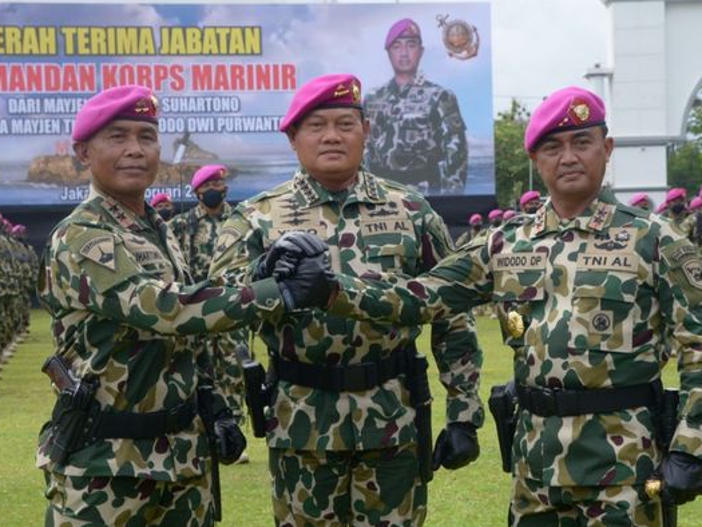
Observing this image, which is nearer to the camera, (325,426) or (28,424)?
(325,426)

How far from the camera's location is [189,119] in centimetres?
2612

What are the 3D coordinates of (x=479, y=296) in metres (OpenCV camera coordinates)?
(0.44, 0.11, 3.90)

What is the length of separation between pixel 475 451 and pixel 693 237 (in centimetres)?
1311

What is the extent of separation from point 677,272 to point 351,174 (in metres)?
1.28

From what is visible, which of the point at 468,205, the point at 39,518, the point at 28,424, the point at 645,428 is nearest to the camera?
the point at 645,428

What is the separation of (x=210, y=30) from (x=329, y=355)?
23.1m

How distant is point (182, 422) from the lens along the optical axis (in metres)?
3.74

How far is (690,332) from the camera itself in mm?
3461

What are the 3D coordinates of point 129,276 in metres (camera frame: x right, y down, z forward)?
(-0.68, 0.04, 3.52)

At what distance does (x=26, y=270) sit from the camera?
67.1 ft

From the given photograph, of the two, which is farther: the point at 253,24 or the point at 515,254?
the point at 253,24

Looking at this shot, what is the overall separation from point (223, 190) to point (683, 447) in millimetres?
6912

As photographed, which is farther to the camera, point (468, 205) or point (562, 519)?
point (468, 205)

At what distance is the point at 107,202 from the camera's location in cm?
379

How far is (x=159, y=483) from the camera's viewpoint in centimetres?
369

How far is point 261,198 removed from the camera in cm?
432

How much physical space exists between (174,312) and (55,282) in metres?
0.46

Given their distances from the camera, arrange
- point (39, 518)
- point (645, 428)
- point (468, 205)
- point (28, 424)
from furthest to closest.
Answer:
1. point (468, 205)
2. point (28, 424)
3. point (39, 518)
4. point (645, 428)

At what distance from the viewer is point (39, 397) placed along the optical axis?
12.6 m

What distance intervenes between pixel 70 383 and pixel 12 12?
24018 mm

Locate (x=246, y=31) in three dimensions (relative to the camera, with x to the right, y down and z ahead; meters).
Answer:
(-2.41, -5.37, 26.23)

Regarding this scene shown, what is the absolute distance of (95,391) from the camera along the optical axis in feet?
11.9
